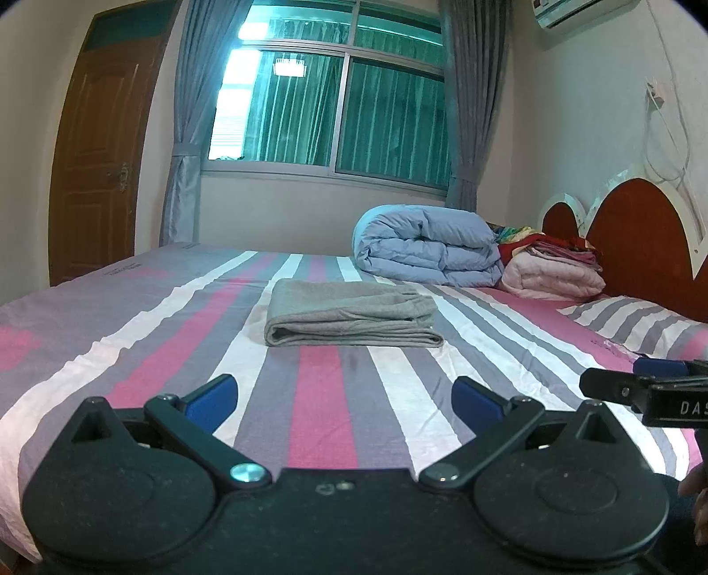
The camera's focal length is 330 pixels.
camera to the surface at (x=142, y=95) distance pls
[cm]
about 145.6cm
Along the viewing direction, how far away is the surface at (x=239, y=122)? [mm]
about 1740mm
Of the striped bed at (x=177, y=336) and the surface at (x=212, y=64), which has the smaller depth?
the striped bed at (x=177, y=336)
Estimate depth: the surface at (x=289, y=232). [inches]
about 73.8in
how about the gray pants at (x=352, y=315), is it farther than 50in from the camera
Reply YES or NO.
NO
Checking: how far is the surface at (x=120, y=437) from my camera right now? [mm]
about 63mm
